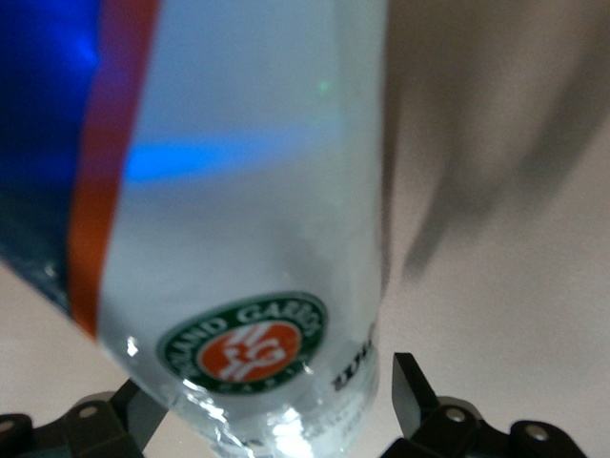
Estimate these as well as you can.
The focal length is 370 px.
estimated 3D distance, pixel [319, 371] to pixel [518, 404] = 246 millimetres
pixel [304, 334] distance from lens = 63 millimetres
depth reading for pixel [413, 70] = 95 millimetres
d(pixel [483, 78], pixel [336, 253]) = 72 millimetres
